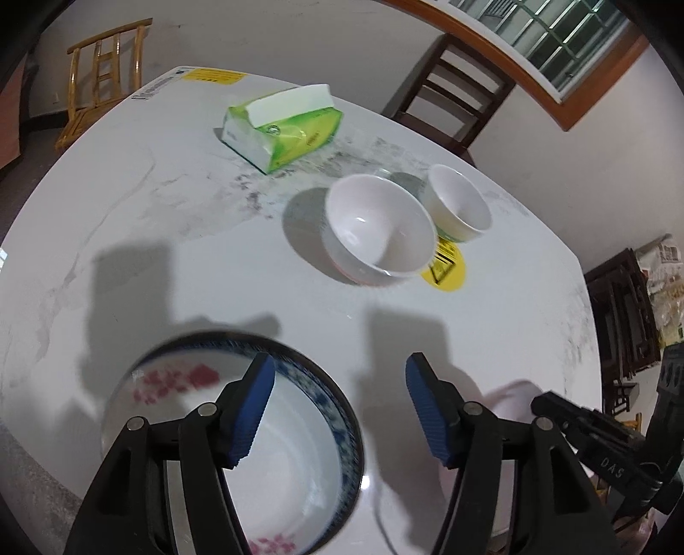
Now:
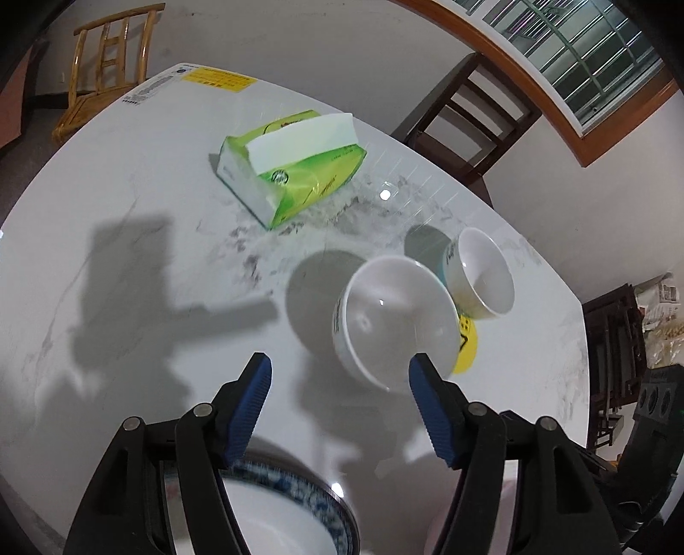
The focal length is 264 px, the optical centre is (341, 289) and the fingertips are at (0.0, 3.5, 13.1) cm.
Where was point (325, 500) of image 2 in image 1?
[324, 392]
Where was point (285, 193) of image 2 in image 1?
[277, 141]
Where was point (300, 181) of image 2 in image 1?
[289, 133]
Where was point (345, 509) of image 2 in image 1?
[345, 405]
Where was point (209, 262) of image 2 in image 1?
[218, 198]
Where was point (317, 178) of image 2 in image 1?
[303, 131]
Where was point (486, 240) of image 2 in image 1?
[458, 175]
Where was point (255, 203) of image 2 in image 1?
[254, 153]
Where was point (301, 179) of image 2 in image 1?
[290, 131]
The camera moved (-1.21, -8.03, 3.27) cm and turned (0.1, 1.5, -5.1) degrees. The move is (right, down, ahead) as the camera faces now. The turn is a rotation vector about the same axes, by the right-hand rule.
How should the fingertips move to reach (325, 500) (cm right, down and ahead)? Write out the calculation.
Same point in image 1: (324, 392)
Lens distortion: too large to triangulate
Estimated depth ≈ 15.1 cm
Right of the camera ≈ -1.2 cm
Down from the camera ≈ 15.9 cm
Offset = (right, down, depth) − fingertips = (-1.2, 15.9, 15.1) − (0.0, 3.5, 13.1) = (-1.2, 12.4, 2.0) cm
Between the fingers? no
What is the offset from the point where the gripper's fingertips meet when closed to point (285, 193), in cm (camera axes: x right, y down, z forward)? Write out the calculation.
Same point in image 1: (277, 141)
Lens distortion: too large to triangulate
Estimated depth ≈ 20.1 cm
Right of the camera ≈ -4.5 cm
Down from the camera ≈ -7.8 cm
Offset = (right, down, depth) − fingertips = (-4.5, -7.8, 20.1) − (0.0, 3.5, 13.1) = (-4.5, -11.3, 7.0) cm
Between the fingers? no
